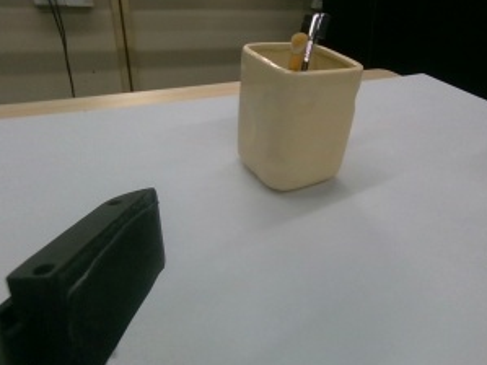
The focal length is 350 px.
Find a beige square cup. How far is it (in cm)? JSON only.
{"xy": [297, 105], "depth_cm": 26.1}
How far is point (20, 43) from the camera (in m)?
1.14
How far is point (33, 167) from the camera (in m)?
0.30
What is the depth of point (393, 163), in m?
0.38
